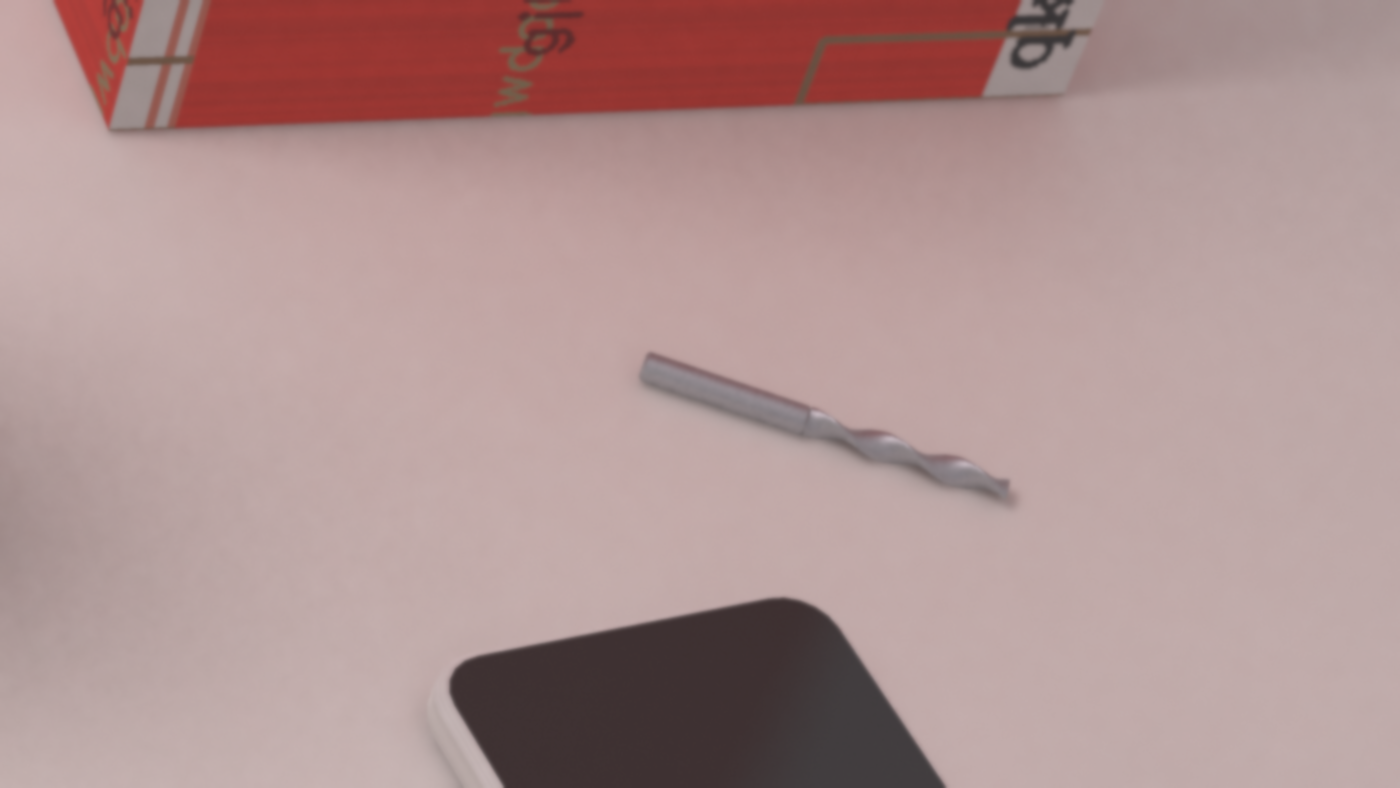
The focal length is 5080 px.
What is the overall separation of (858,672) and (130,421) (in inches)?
4.99

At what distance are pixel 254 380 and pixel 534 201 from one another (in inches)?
3.07

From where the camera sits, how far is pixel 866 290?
3.006 feet

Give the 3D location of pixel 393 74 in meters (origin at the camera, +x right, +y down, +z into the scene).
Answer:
(-0.054, -0.057, 0.903)

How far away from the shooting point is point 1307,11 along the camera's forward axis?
1.020 m

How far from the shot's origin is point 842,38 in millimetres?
940

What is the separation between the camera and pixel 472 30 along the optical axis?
903 mm

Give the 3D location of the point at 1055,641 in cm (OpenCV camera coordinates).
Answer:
(6.0, 4.2, 86.2)

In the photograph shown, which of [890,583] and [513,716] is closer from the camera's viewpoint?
[513,716]

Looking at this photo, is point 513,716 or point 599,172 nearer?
point 513,716

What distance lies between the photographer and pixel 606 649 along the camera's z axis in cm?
81.8

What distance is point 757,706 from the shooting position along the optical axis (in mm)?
818

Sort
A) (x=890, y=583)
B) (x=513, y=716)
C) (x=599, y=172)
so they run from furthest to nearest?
1. (x=599, y=172)
2. (x=890, y=583)
3. (x=513, y=716)

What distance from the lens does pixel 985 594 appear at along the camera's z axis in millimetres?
866

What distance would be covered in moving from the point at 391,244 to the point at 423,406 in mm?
40

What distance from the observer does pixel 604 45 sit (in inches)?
36.14

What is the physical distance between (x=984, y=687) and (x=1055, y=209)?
0.432 feet

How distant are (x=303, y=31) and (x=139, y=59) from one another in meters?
0.030

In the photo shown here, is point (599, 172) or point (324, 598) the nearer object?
point (324, 598)

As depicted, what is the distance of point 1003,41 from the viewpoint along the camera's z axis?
0.957 metres

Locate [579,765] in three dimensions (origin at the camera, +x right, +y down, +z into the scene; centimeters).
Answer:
(-1.9, 5.8, 79.7)

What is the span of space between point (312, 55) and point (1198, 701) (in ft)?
0.628

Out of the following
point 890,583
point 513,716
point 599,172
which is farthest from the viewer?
point 599,172
